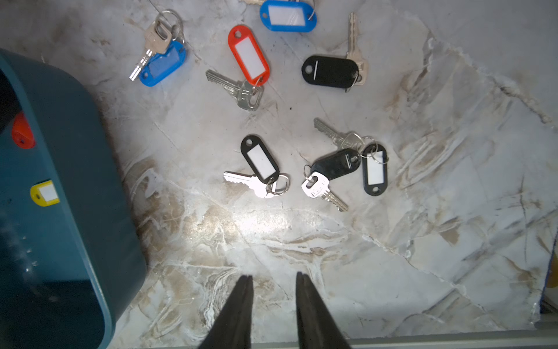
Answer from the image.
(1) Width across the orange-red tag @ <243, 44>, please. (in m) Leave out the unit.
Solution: 0.022
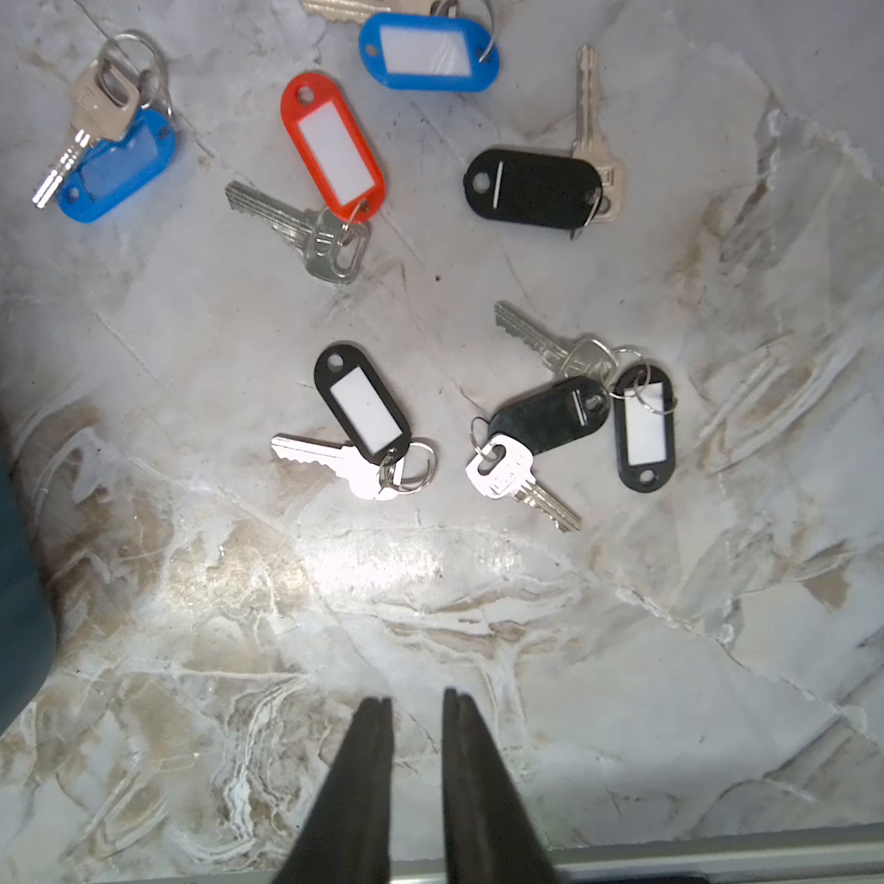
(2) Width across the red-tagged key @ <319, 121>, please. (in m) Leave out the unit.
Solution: 0.022
